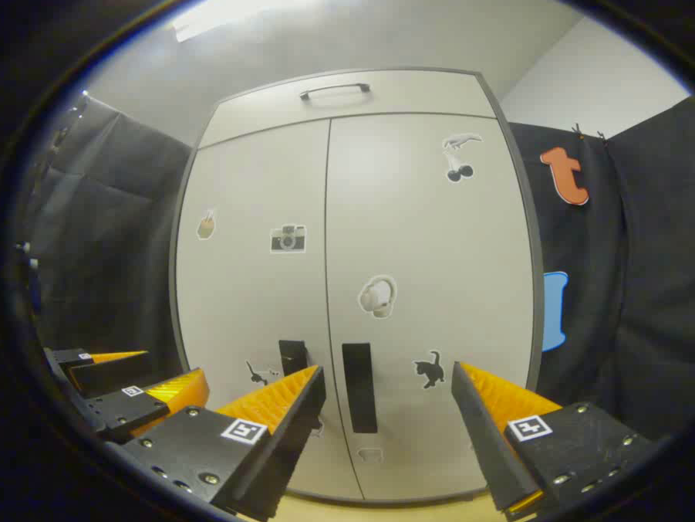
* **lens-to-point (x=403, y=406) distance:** 22.2 centimeters
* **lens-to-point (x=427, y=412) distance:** 21.6 centimeters
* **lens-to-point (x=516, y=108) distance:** 113.6 centimeters
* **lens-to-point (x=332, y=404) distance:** 23.4 centimeters
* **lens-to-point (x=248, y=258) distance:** 27.2 centimeters
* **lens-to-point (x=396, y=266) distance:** 24.4 centimeters
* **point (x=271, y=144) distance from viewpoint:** 29.1 centimeters
